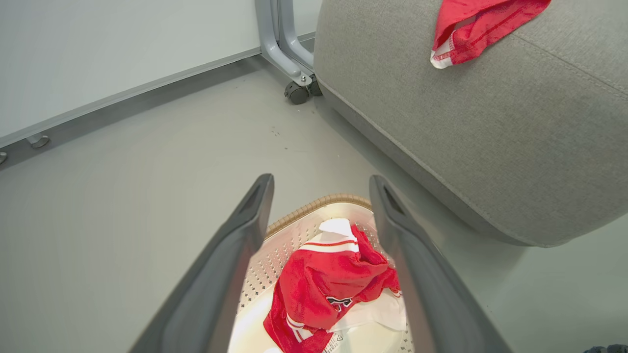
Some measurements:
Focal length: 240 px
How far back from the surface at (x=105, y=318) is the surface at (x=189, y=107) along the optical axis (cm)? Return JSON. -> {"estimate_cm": 29.0}
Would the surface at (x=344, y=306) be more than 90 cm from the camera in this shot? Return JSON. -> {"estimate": false}
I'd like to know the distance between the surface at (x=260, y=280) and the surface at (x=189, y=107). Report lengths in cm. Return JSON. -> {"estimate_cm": 54.1}
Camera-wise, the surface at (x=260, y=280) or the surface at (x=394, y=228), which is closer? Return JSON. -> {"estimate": "surface at (x=394, y=228)"}
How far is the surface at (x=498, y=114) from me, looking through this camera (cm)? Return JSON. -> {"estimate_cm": 29.2}
